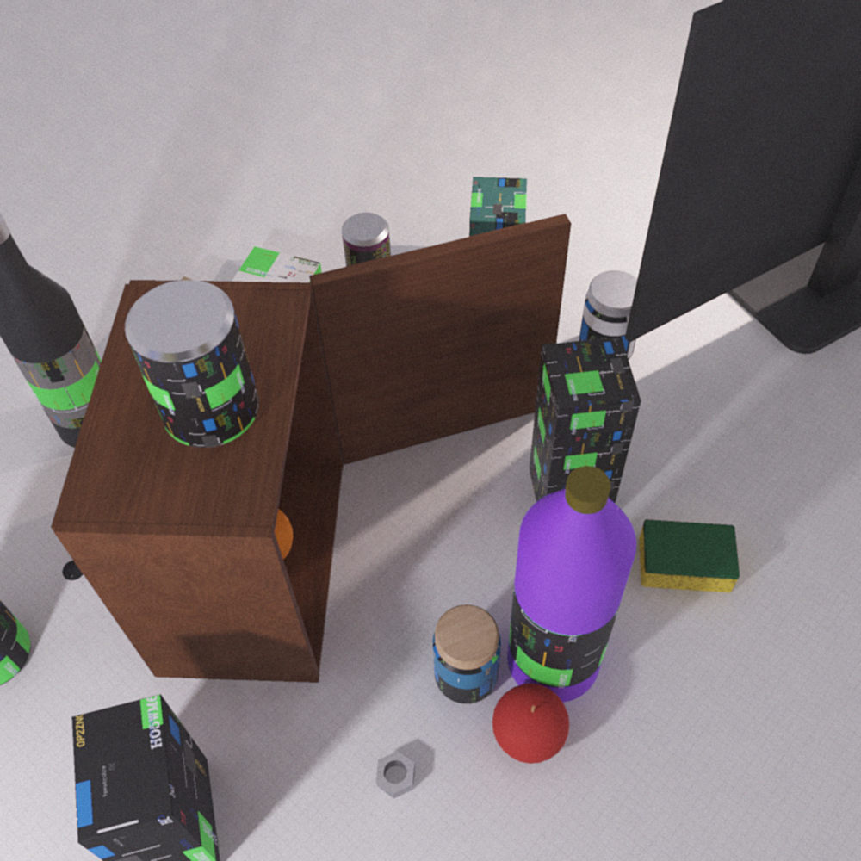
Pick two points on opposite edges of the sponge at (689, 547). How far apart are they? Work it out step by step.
Real size ≈ 6.5 cm
Endpoints: (687, 589), (691, 523)
Size in pixels = √((691 − 687)² + (589 − 523)²) = 66 px
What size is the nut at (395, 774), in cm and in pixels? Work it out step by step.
Real size ≈ 3.8 cm
Endpoints: (393, 797), (398, 752)
Size in pixels = √((398 − 393)² + (797 − 752)²) = 45 px
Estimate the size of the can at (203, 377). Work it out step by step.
Real size ≈ 12.5 cm
Endpoints: (163, 284), (231, 441)
Size in pixels = √((231 − 163)² + (441 − 284)²) = 171 px
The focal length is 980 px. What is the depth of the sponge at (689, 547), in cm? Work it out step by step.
Depth = focal length × real size ÷ size in pixels = 980 × 6.5 ÷ 66 = 96.5 cm
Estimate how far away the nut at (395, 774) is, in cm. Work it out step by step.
Depth = focal length × real size ÷ size in pixels = 980 × 3.8 ÷ 45 = 82.8 cm
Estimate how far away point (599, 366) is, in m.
0.864
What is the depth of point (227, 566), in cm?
72.8
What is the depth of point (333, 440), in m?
1.008
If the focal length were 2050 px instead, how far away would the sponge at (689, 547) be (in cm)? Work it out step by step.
Depth = focal length × real size ÷ size in pixels = 2050 × 6.5 ÷ 66 = 201.9 cm
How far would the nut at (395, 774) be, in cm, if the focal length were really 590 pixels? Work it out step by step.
Depth = focal length × real size ÷ size in pixels = 590 × 3.8 ÷ 45 = 49.8 cm
